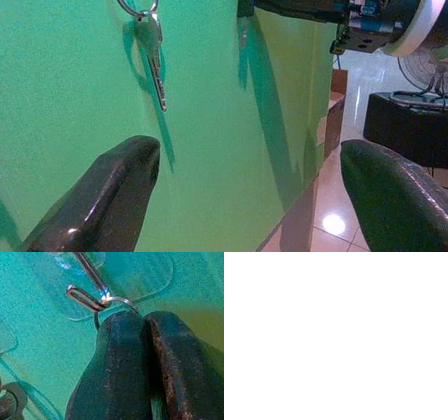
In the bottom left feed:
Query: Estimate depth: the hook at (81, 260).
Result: I'd estimate 4.3 inches.
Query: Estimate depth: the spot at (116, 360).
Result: I'd estimate 3.0 inches.
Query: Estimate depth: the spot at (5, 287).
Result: I'd estimate 5.6 inches.
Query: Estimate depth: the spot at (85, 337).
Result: I'd estimate 5.3 inches.
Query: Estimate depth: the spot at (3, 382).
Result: I'd estimate 7.5 inches.
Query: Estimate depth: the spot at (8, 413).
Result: I'd estimate 7.1 inches.
